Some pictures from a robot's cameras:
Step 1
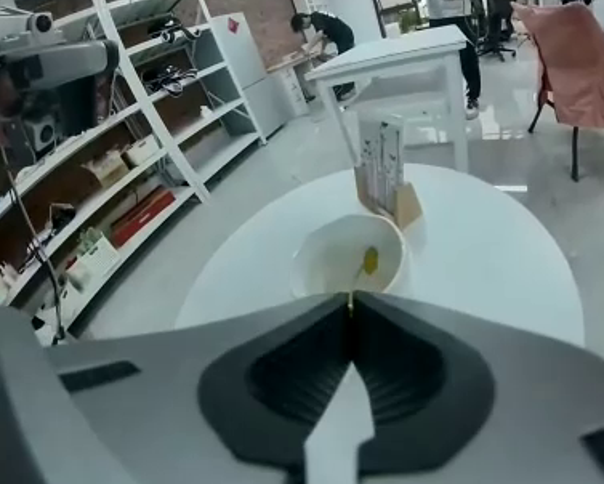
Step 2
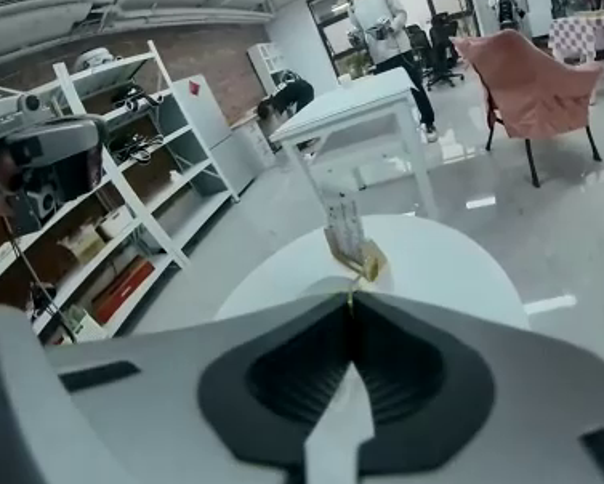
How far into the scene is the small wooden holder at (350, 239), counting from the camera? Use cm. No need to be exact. 36cm.
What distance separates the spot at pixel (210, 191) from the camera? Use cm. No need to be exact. 271cm.
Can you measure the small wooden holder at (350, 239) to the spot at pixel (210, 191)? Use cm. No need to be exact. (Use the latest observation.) 266cm.
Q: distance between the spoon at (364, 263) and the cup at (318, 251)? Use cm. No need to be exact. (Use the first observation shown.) 5cm.
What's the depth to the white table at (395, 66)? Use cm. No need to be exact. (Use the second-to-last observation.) 57cm.
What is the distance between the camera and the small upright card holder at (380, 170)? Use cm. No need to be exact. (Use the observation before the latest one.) 28cm.
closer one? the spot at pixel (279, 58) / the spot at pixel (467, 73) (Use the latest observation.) The spot at pixel (467, 73).
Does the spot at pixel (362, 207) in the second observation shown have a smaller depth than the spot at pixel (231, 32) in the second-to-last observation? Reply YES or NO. YES.
